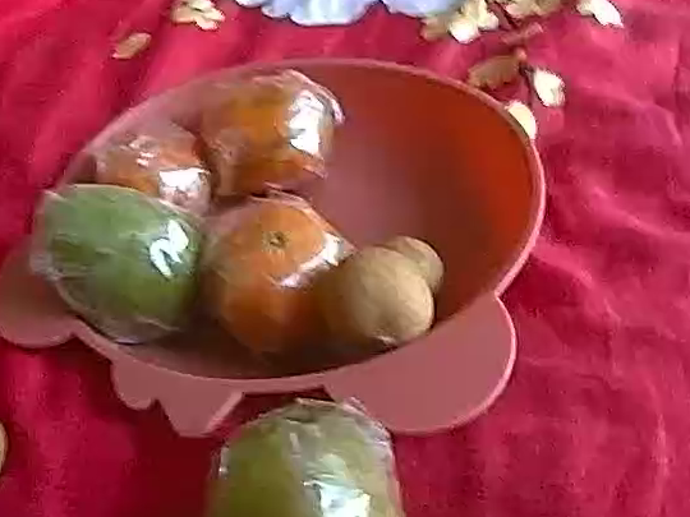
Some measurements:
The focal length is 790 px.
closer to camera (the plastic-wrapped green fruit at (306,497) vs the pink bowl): the plastic-wrapped green fruit
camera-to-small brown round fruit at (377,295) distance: 18.8 centimeters
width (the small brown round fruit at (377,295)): 2.6 centimeters
